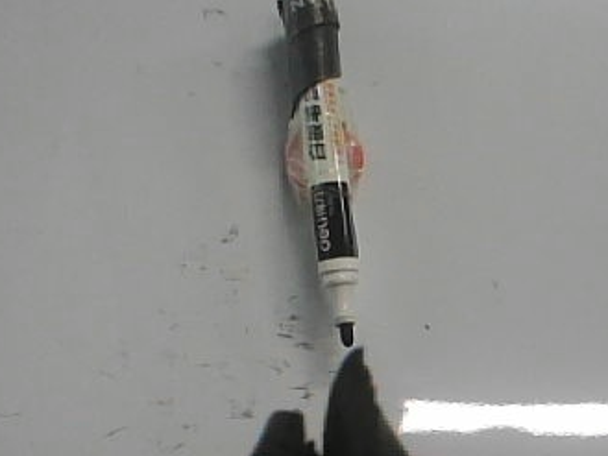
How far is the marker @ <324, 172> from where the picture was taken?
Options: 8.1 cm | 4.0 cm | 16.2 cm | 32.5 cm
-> 32.5 cm
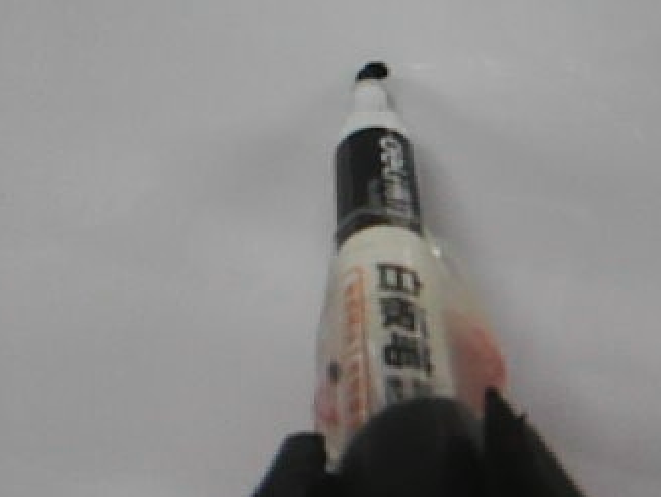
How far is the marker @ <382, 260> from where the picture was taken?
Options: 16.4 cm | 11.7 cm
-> 16.4 cm
